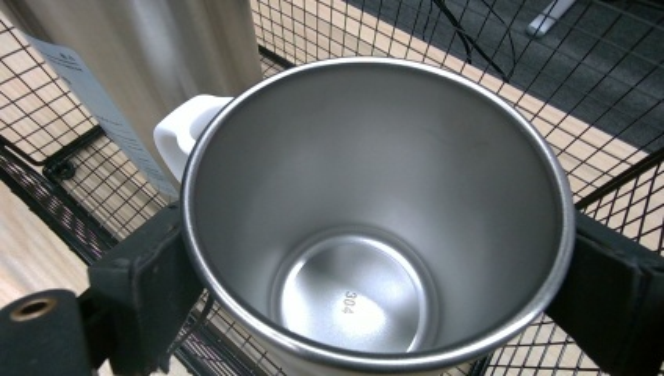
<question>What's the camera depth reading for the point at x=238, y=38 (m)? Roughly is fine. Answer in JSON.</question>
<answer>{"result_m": 0.14}</answer>
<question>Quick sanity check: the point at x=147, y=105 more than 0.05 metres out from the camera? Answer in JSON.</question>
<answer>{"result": true}</answer>
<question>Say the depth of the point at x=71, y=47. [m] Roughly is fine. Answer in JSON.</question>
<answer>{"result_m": 0.11}</answer>
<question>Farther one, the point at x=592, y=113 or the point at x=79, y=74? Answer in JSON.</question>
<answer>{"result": "point at x=592, y=113"}</answer>
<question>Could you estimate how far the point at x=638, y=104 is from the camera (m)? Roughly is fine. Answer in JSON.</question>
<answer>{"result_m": 1.19}</answer>
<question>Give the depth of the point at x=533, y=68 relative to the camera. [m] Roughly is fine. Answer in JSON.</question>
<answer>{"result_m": 1.22}</answer>
